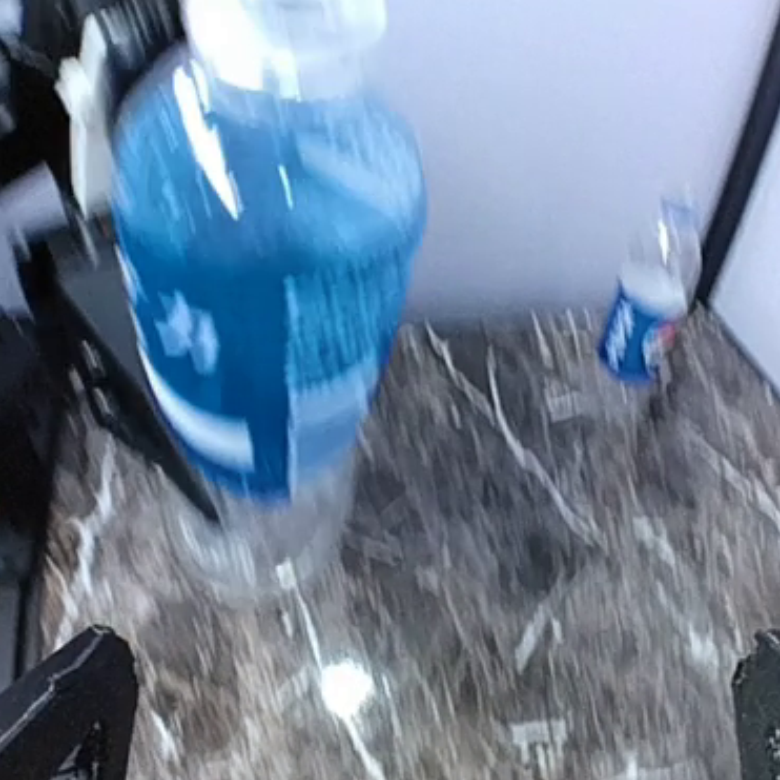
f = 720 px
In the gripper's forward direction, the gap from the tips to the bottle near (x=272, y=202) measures 42 mm.
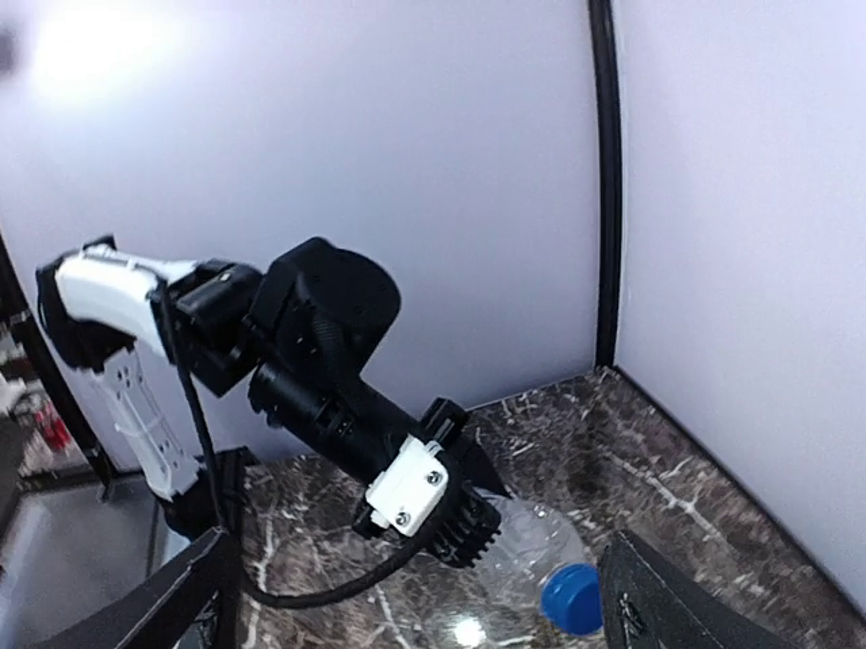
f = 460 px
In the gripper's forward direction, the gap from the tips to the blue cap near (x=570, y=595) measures 40 mm.
